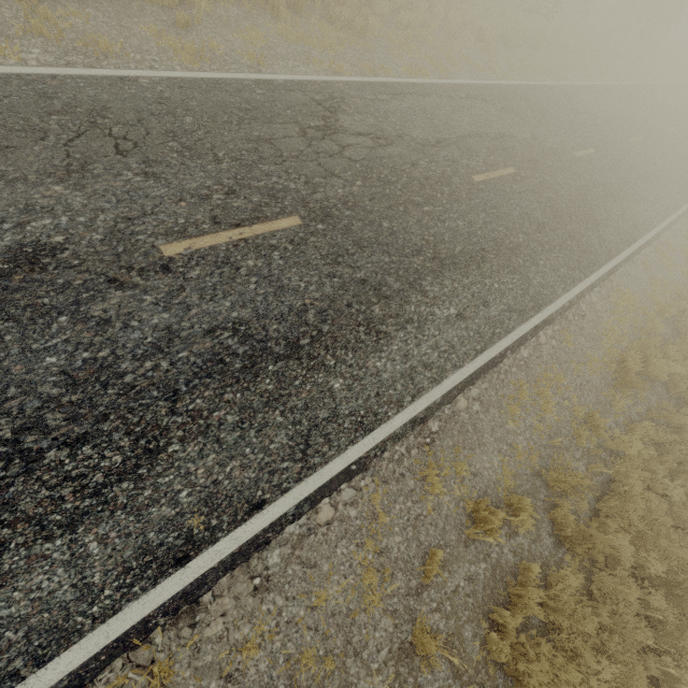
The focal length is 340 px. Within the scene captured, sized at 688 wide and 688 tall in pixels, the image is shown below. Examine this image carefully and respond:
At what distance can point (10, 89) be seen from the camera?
485 centimetres

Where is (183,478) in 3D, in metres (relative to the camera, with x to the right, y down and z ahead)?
(-1.75, 1.47, 3.76)

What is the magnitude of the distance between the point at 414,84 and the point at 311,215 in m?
6.68

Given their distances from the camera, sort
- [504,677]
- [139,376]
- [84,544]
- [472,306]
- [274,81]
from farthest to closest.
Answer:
1. [274,81]
2. [472,306]
3. [504,677]
4. [139,376]
5. [84,544]

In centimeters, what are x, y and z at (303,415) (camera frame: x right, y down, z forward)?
(-53, 95, 455)

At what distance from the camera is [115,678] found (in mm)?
3117

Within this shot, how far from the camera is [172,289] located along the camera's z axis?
4484mm

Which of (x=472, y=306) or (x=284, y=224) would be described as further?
(x=472, y=306)

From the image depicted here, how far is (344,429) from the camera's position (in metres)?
4.72

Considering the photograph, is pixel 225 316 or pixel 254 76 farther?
pixel 254 76

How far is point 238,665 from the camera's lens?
3.48 m

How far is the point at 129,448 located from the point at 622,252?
43.3 feet

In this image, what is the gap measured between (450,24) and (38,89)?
14.2 meters

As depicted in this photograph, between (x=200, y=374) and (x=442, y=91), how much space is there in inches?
420

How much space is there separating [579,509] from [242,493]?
577 cm

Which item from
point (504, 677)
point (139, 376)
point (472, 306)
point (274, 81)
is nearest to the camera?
point (139, 376)

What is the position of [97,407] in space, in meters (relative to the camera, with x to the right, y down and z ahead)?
(-2.64, 0.68, 3.68)

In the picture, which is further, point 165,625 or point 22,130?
point 22,130

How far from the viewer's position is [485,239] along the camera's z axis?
7.69 m

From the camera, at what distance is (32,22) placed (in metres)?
5.51

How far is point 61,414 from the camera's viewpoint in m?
3.54

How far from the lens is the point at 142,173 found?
198 inches
